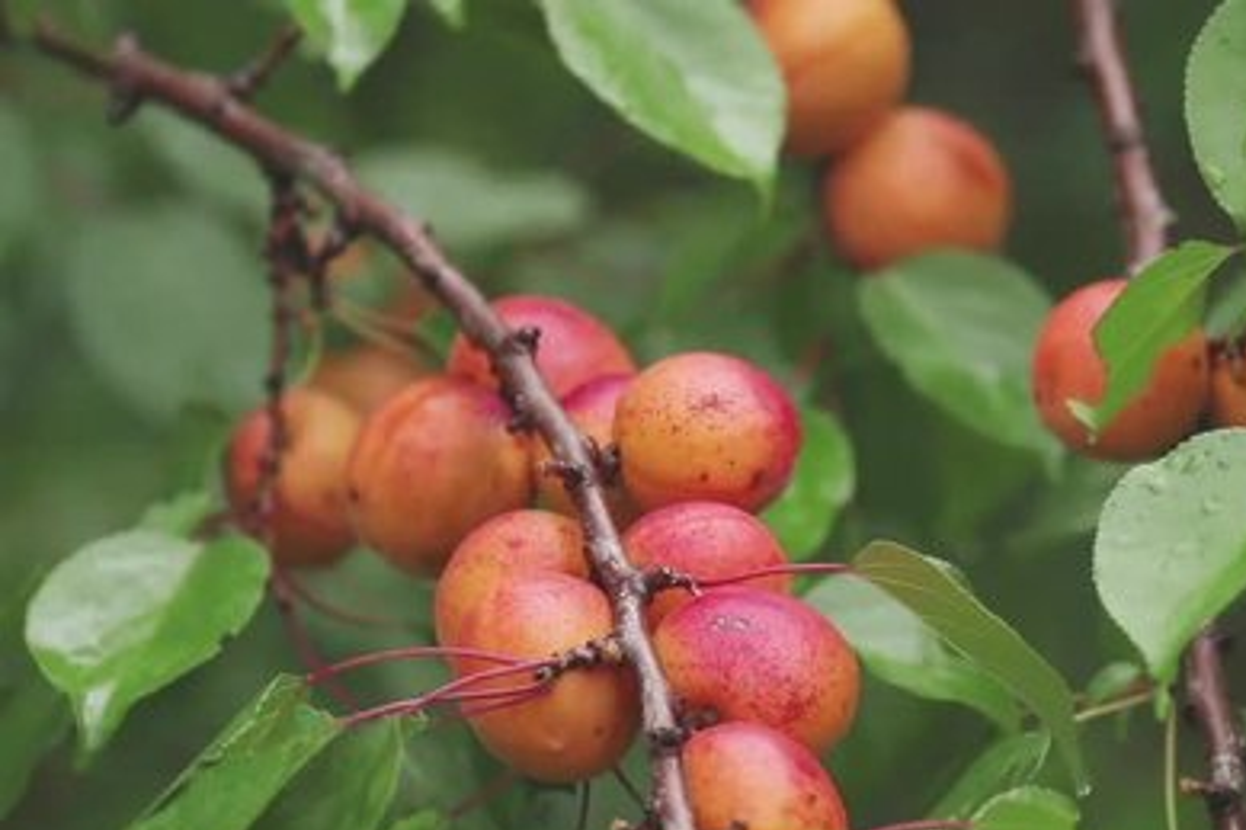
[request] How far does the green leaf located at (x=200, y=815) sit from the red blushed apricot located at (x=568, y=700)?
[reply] ~7.3 cm
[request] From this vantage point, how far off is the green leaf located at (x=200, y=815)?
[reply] ~96.1 cm
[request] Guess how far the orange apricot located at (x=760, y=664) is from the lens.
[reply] ~94.9 cm
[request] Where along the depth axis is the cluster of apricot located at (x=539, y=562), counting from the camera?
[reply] ~98.7 cm
